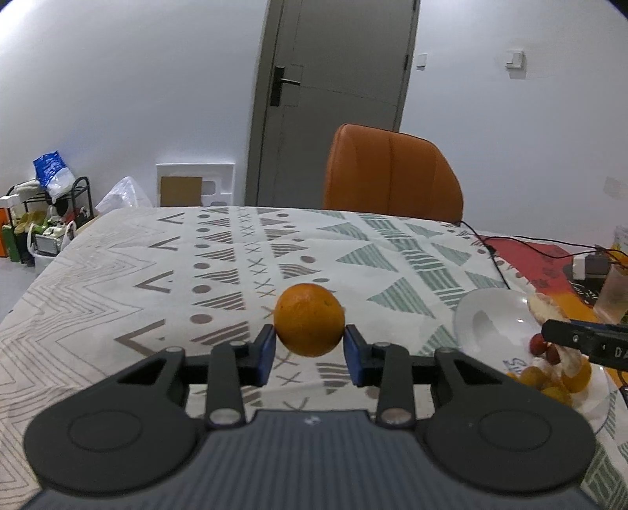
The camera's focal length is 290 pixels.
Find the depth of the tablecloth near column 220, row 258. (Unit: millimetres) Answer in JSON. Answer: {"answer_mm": 328}
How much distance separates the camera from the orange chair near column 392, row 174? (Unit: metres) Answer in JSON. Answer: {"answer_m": 0.799}
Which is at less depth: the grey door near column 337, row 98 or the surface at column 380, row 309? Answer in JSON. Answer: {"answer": "surface at column 380, row 309"}
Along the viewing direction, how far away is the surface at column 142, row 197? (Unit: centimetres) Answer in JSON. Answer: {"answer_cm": 135.5}
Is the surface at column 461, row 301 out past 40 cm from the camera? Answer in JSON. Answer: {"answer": false}
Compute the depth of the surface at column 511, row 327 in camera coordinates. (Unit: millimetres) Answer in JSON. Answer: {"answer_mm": 269}
